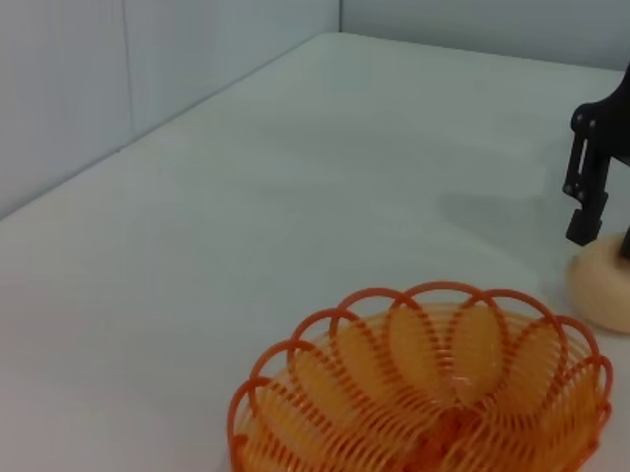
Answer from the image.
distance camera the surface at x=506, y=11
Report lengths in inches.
36.2
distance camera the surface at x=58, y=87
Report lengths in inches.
23.8
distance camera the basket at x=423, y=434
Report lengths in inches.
16.0
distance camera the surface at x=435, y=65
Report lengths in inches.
35.6
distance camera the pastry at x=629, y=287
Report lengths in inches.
19.0
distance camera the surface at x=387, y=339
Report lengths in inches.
17.1
